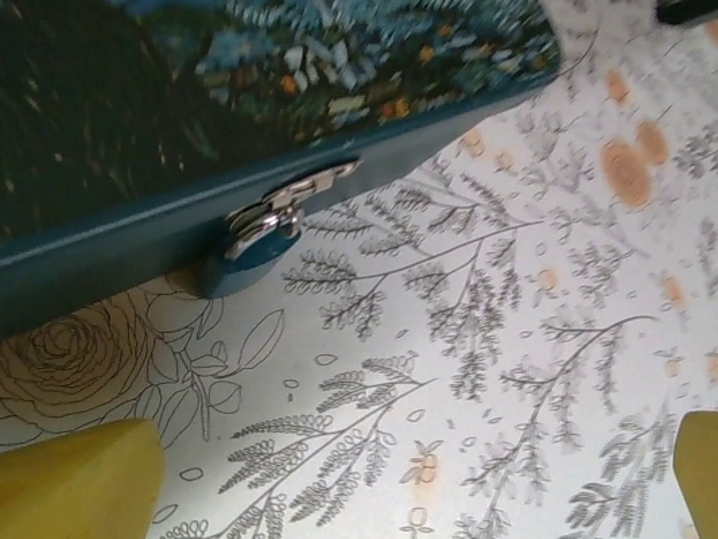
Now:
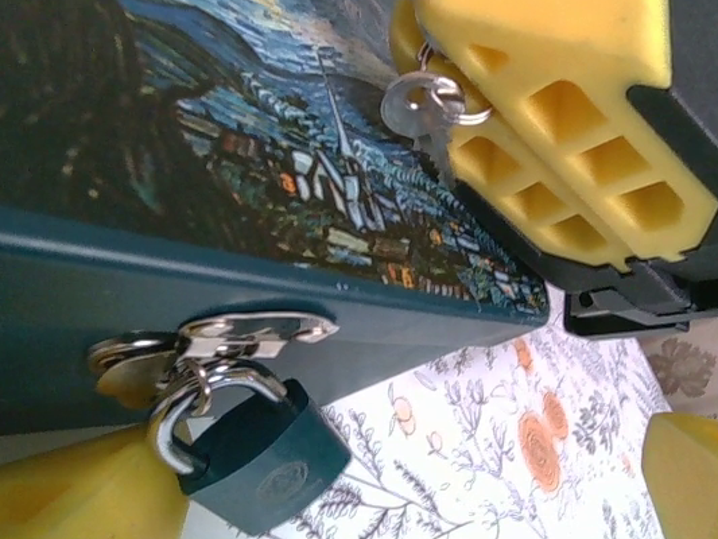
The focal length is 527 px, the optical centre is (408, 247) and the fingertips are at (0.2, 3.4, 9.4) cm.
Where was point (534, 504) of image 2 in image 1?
[613, 214]
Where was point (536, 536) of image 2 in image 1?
[613, 239]
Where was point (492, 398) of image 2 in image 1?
[572, 127]
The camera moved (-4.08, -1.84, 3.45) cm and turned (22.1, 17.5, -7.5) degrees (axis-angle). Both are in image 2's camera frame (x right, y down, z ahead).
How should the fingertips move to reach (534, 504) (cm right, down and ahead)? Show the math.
In image 1: (613, 214)
Lens distortion: small
Without the rotation = (613, 214) rotated by (-22.1, -17.5, 7.5) degrees = (437, 437)
Disparity in x = 437 - 534 = -97 px
Pixels from centre = 437 - 408 = 29 px
Depth = (focal length · move right - pixels from centre · move ahead) / disparity = (527 · (-4.08) - 29 · 3.45) / (-97) = (-2150.16 - 100.05) / (-97) = -2250.21 / (-97) = 23.2 cm
Right of the camera = (x - centre x) · depth / focal length = (534 - 408) · 23.2 / 527 = 5.5 cm
Down from the camera = (y - centre y) · depth / focal length = (504 - 247) · 23.2 / 527 = 11.3 cm
From the fingertips = (right, down, depth) - fingertips = (5.5, 11.3, 23.2) - (0.2, 3.4, 9.4) = (5.3, 7.9, 13.8) cm
Between the fingers? no
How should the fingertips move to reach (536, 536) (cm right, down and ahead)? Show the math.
In image 1: (613, 239)
Lens distortion: small
Without the rotation = (613, 239) rotated by (-22.1, -17.5, 7.5) degrees = (436, 463)
Disparity in x = 436 - 536 = -100 px
Pixels from centre = 436 - 408 = 28 px
Depth = (focal length · move right - pixels from centre · move ahead) / disparity = (527 · (-4.08) - 28 · 3.45) / (-100) = (-2150.16 - 96.6) / (-100) = -2246.76 / (-100) = 22.5 cm
Right of the camera ≈ 5.5 cm
Down from the camera ≈ 12.5 cm
From the fingertips = (right, down, depth) - fingertips = (5.5, 12.5, 22.5) - (0.2, 3.4, 9.4) = (5.3, 9.1, 13.1) cm
Between the fingers? no
